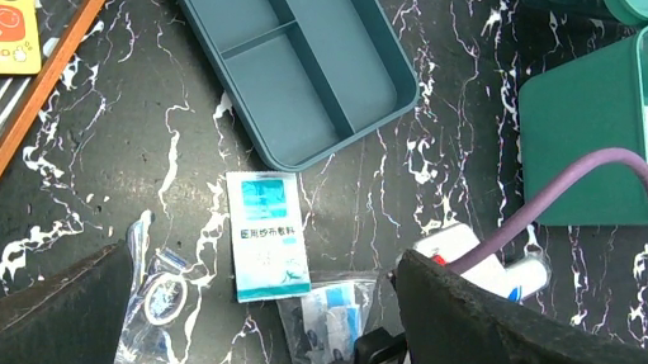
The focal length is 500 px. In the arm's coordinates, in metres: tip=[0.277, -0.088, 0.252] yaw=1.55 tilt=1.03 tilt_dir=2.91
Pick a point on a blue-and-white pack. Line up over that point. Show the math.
Blue-and-white pack: pixel (269, 253)
Where the gripper would land: (159, 256)
Gap right in the image ≈ 0.086 m
Gap up in the image ≈ 0.004 m
Image right, in the arm's axes = (cos(yaw), sin(yaw)) = (cos(1.55), sin(1.55)) = (0.021, 1.000)
Image up, in the arm's axes = (-sin(yaw), cos(yaw)) = (-1.000, 0.021)
Move = gap right × image right + gap up × image up = 0.086 × (0.021, 1.000) + 0.004 × (-1.000, 0.021) = (-0.002, 0.086) m
New position = tip + move = (0.277, -0.088) + (-0.002, 0.086) = (0.275, -0.002) m
Length of the move = √((-0.002)² + 0.086²) = 0.086 m
Lined up already (within 0.02 m)? 0.086 ≥ 0.02, so no
